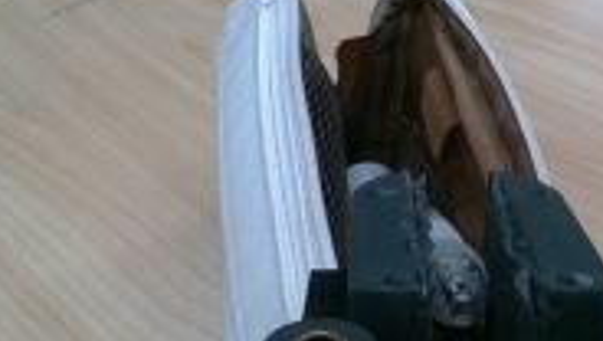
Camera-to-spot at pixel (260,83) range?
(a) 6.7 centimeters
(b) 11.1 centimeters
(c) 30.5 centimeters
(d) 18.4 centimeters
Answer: d
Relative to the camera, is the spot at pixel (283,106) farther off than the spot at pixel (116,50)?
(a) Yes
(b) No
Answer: b
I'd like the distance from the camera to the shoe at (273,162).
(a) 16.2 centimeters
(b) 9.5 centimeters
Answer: a
